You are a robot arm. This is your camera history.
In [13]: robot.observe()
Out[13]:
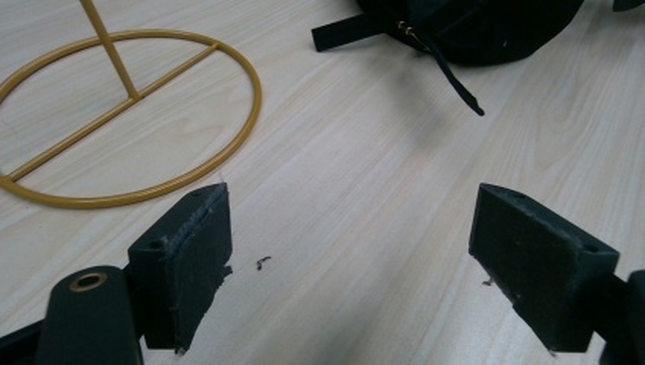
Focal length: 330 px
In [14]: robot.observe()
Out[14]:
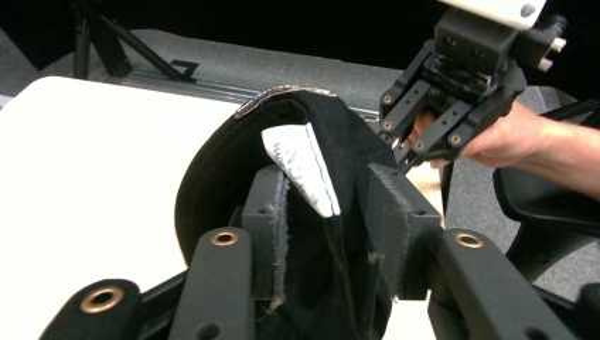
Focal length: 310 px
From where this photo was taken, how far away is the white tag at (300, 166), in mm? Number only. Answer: 94
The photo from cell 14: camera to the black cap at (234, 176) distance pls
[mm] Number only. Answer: 113
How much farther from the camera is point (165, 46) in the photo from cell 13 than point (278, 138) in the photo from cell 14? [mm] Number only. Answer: 150
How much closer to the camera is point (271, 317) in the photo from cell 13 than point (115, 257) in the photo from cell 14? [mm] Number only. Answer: 171
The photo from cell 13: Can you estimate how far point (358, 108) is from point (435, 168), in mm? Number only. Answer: 64
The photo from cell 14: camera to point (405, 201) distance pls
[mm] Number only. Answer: 80
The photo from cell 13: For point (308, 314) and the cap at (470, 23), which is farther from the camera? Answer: cap at (470, 23)
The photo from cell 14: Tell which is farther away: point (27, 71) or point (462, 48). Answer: point (27, 71)
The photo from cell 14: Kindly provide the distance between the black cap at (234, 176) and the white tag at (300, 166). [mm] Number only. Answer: 31
